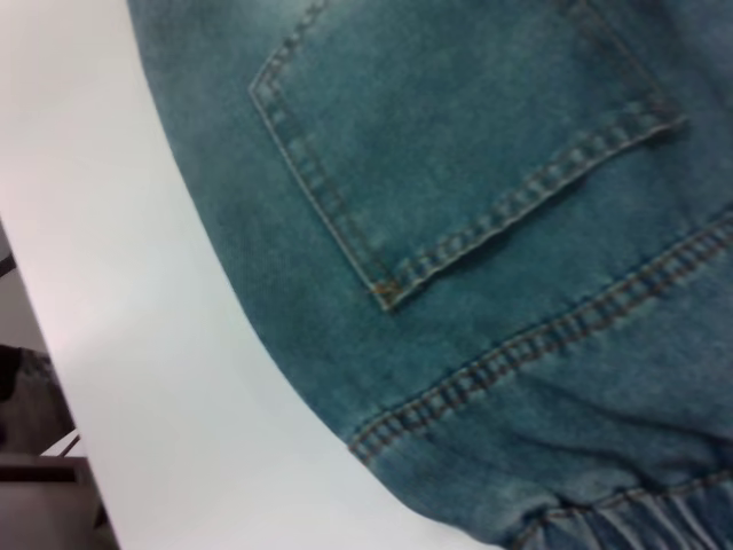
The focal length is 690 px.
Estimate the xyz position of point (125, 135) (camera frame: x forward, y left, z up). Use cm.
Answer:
(30.1, 10.7, 6.1)

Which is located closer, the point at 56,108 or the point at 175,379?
the point at 175,379

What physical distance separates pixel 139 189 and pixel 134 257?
29mm

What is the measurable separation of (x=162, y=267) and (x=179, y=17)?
11.3 cm

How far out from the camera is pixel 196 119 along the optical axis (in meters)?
0.289

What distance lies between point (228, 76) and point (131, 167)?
0.187 ft

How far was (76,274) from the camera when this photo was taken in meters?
0.293

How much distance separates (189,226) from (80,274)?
0.173 feet

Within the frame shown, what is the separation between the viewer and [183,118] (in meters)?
0.292

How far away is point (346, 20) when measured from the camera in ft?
0.907

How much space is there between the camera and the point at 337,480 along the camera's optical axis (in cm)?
23.5

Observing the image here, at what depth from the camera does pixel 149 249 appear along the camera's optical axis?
0.932ft

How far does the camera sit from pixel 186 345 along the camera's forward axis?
268 millimetres

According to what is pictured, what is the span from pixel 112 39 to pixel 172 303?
0.433 feet

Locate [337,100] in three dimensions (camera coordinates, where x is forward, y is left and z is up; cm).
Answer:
(26.6, 1.4, 6.8)

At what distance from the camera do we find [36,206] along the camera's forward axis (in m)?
0.308

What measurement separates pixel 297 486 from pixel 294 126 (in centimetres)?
13.4

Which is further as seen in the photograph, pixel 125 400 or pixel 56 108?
pixel 56 108

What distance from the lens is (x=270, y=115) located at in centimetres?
27.6

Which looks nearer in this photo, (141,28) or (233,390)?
(233,390)

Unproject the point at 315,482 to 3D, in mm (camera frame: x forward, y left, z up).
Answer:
(237, 20, -70)
